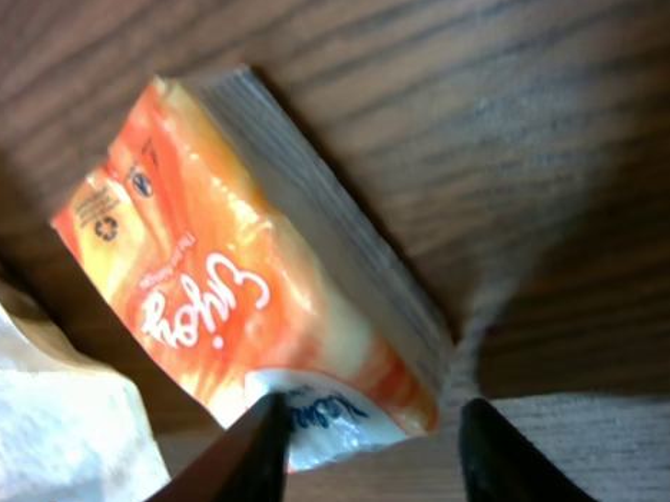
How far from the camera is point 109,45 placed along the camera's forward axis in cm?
10.8

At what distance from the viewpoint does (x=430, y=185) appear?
0.086 meters

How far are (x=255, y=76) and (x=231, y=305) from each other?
4.5cm

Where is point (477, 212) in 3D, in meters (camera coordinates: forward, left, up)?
(0.083, -0.026, 0.007)

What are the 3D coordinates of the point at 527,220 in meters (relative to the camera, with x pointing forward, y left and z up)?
(0.080, -0.034, 0.005)

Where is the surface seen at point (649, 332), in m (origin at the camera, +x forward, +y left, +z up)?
(0.077, -0.056, -0.015)

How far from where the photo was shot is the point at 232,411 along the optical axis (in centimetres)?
9.7

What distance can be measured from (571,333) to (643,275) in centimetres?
1.7

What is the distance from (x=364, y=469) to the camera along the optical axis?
0.127 metres

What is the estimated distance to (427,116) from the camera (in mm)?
81

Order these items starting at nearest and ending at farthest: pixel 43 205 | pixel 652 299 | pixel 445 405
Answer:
pixel 652 299 < pixel 445 405 < pixel 43 205

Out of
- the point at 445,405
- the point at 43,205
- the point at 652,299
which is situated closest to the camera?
the point at 652,299

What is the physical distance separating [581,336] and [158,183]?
8.4 cm

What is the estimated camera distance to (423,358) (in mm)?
88

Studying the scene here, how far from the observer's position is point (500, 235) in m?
0.083

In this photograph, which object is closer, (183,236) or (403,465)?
(183,236)

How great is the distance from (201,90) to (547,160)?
2.40 inches

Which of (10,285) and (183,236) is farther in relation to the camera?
(10,285)

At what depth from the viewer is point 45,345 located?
0.139 metres

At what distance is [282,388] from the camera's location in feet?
0.285

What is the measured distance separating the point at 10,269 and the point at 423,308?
5.85 inches

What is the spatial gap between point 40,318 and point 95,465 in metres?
0.053

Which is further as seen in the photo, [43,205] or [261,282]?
[43,205]
